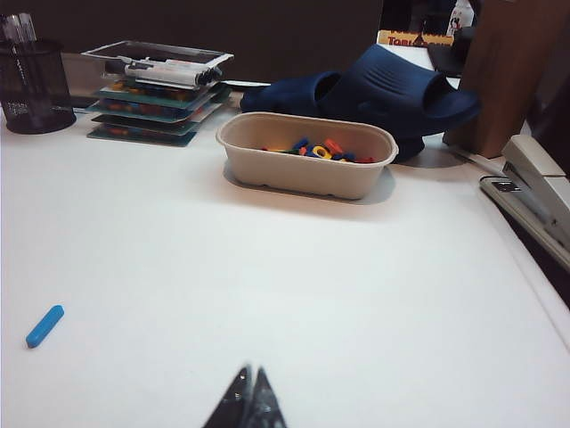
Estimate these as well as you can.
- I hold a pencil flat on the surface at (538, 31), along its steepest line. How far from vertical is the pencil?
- Approx. 2 deg.
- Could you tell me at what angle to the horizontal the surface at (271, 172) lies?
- Approx. 74 deg.
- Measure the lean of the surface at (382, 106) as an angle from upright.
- Approx. 11 deg.
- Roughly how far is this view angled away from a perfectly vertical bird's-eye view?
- Approx. 57 deg.
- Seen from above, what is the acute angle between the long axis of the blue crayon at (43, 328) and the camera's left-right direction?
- Approx. 81 deg.
